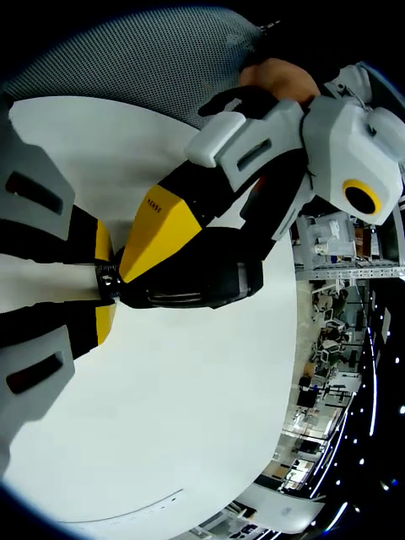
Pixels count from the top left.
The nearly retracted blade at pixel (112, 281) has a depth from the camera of 11.3 cm.
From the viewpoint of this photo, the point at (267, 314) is 29.5 cm away.
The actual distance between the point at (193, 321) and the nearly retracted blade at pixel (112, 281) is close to 9.4 cm.
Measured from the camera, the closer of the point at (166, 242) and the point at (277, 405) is the point at (166, 242).
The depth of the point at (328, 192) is 9.0 cm.
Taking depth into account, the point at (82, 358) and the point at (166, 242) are 10.7 cm apart.
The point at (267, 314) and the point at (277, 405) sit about 31.5 cm from each other.
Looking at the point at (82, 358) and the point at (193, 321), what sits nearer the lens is the point at (82, 358).
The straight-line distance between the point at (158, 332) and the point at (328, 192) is 17.6 cm.
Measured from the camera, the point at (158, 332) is 15.0 cm away.
